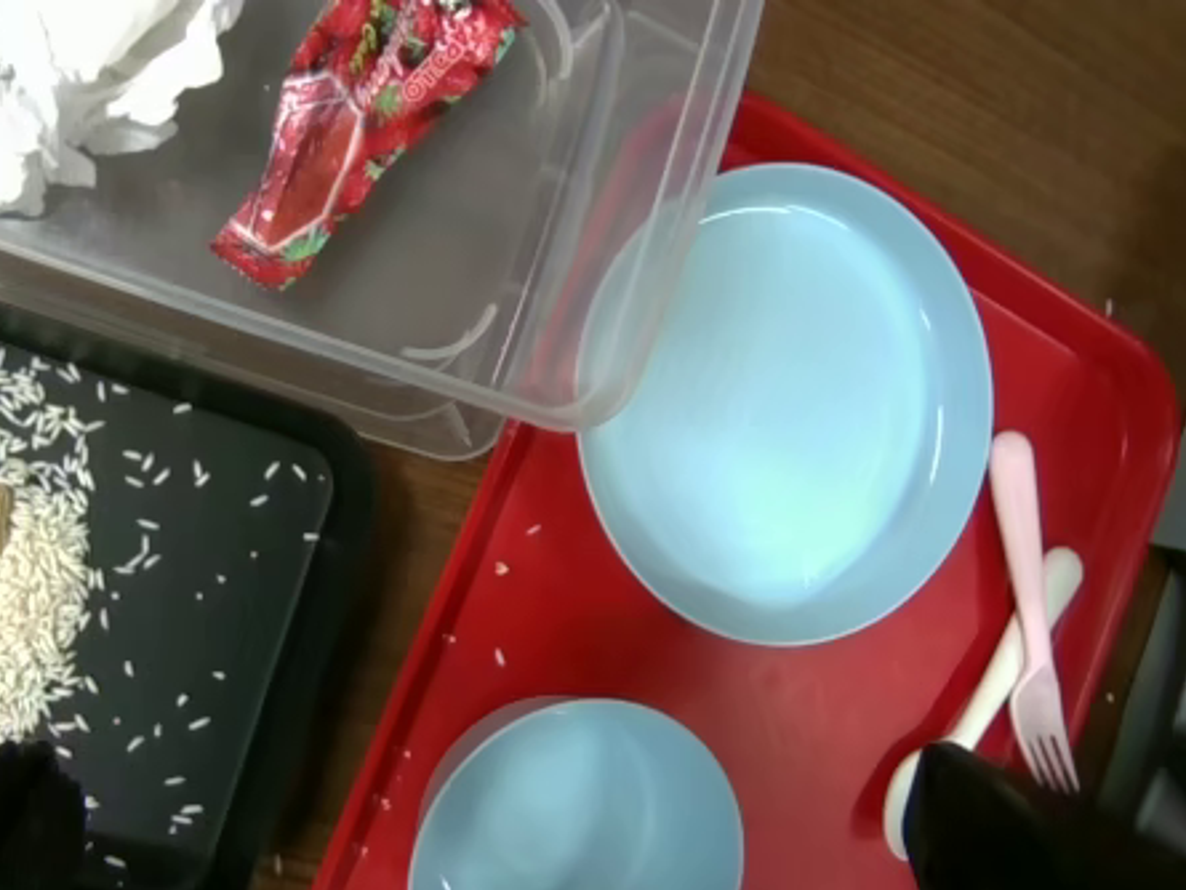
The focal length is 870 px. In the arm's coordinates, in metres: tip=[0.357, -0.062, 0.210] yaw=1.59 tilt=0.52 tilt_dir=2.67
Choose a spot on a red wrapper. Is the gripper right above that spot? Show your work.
Red wrapper: pixel (395, 54)
Spot straight below the gripper: (330, 574)
Gap right in the image ≈ 0.018 m
Gap up in the image ≈ 0.177 m
Image right, in the arm's axes = (cos(yaw), sin(yaw)) = (cos(1.59), sin(1.59)) = (-0.019, 1.000)
Image up, in the arm's axes = (-sin(yaw), cos(yaw)) = (-1.000, -0.019)
Move = gap right · image right + gap up · image up = 0.018 · (-0.019, 1.000) + 0.177 · (-1.000, -0.019) = (-0.177, 0.015) m
New position = tip + move = (0.357, -0.062) + (-0.177, 0.015) = (0.180, -0.047) m
Distance to move = √((-0.177)² + 0.015²) = 0.178 m
Lined up (within 0.02 m)? 0.178 ≥ 0.02, so no
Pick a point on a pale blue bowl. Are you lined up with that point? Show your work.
Pale blue bowl: pixel (787, 462)
Spot straight below the gripper: (330, 574)
Gap right in the image ≈ 0.182 m
Gap up in the image ≈ 0.043 m
Image right, in the arm's axes = (cos(yaw), sin(yaw)) = (cos(1.59), sin(1.59)) = (-0.019, 1.000)
Image up, in the arm's axes = (-sin(yaw), cos(yaw)) = (-1.000, -0.019)
Move = gap right · image right + gap up · image up = 0.182 · (-0.019, 1.000) + 0.043 · (-1.000, -0.019) = (-0.046, 0.181) m
New position = tip + move = (0.357, -0.062) + (-0.046, 0.181) = (0.311, 0.119) m
Distance to move = √((-0.046)² + 0.181²) = 0.187 m
Lined up (within 0.02 m)? 0.187 ≥ 0.02, so no
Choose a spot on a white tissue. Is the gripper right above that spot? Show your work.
White tissue: pixel (41, 83)
Spot straight below the gripper: (330, 574)
Gap right in the image ≈ -0.088 m
Gap up in the image ≈ 0.149 m
Image right, in the arm's axes = (cos(yaw), sin(yaw)) = (cos(1.59), sin(1.59)) = (-0.019, 1.000)
Image up, in the arm's axes = (-sin(yaw), cos(yaw)) = (-1.000, -0.019)
Move = gap right · image right + gap up · image up = -0.088 · (-0.019, 1.000) + 0.149 · (-1.000, -0.019) = (-0.147, -0.091) m
New position = tip + move = (0.357, -0.062) + (-0.147, -0.091) = (0.210, -0.153) m
Distance to move = √((-0.147)² + (-0.091)²) = 0.173 m
Lined up (within 0.02 m)? 0.173 ≥ 0.02, so no
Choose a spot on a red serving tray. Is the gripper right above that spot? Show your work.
Red serving tray: pixel (550, 627)
Spot straight below the gripper: (330, 574)
Gap right in the image ≈ 0.083 m
Gap up in the image ≈ -0.022 m
Image right, in the arm's axes = (cos(yaw), sin(yaw)) = (cos(1.59), sin(1.59)) = (-0.019, 1.000)
Image up, in the arm's axes = (-sin(yaw), cos(yaw)) = (-1.000, -0.019)
Move = gap right · image right + gap up · image up = 0.083 · (-0.019, 1.000) + (-0.022) · (-1.000, -0.019) = (0.020, 0.083) m
New position = tip + move = (0.357, -0.062) + (0.020, 0.083) = (0.377, 0.021) m
Distance to move = √(0.020² + 0.083²) = 0.085 m
Lined up (within 0.02 m)? 0.085 ≥ 0.02, so no
